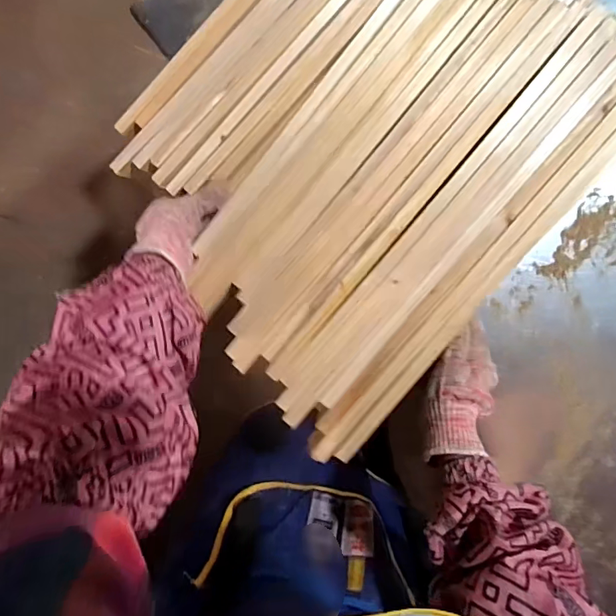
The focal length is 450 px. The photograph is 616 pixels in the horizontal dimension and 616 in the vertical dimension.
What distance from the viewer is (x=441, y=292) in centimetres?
45.9

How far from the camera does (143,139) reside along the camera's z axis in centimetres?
51.5

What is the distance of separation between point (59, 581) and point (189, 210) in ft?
1.102

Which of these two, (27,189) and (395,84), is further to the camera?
(27,189)

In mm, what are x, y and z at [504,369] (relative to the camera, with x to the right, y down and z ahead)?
(227, 65, 547)

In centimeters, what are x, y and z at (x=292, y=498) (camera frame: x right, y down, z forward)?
(-2.0, 22.1, 58.4)

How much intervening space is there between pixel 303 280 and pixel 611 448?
389 millimetres

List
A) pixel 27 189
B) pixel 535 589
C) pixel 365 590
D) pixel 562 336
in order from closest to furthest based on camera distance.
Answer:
pixel 535 589
pixel 365 590
pixel 562 336
pixel 27 189

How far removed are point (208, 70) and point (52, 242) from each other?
114.0cm

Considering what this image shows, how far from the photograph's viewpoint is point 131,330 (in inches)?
13.90

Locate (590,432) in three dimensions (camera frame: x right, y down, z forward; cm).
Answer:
(31.3, 13.3, 53.5)

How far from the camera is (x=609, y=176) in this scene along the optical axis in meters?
0.498

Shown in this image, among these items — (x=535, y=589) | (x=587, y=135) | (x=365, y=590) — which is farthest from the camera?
(x=365, y=590)

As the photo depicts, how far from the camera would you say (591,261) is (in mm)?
515

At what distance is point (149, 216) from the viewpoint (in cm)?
46.3

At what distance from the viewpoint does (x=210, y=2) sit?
517mm

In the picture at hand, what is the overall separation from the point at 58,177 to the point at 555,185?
1.376 meters

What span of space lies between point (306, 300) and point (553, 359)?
0.292m

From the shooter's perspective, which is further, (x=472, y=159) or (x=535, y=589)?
(x=472, y=159)

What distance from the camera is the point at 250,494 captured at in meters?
0.586

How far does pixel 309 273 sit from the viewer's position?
47.9 centimetres

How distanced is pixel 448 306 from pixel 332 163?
18.6cm
